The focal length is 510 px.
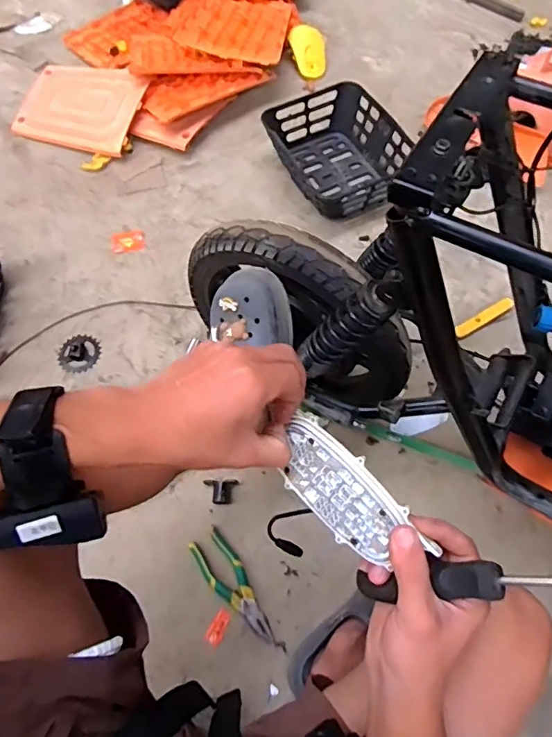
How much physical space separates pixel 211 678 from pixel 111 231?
0.93 meters

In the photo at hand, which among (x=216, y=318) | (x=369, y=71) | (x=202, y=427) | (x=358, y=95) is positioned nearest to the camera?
(x=202, y=427)

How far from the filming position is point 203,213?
3.922 ft

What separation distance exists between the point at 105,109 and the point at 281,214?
21.90 inches

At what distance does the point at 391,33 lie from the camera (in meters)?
1.44

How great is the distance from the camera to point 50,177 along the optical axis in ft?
4.22

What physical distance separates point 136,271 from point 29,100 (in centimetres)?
63.8

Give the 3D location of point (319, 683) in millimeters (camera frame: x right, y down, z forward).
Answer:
(43, 312, 501)

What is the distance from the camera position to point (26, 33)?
1.52 m

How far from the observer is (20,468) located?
29.3 cm

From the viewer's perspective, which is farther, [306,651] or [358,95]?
[358,95]

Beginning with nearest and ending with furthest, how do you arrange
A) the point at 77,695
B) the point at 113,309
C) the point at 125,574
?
the point at 77,695 < the point at 125,574 < the point at 113,309

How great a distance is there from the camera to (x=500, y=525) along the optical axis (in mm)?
868

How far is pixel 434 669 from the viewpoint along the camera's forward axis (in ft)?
1.10

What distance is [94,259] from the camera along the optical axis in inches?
45.03

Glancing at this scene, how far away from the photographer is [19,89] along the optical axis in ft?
4.64

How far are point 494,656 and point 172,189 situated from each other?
116.7cm

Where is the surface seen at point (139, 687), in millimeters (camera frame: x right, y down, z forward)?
(-122, 283, 451)

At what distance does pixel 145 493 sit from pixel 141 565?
0.44m

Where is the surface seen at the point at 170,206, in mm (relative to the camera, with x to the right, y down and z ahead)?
(-253, -388, 1213)

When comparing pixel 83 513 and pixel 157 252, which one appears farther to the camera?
pixel 157 252

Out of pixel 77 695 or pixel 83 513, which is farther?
pixel 77 695

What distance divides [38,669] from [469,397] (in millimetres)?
448
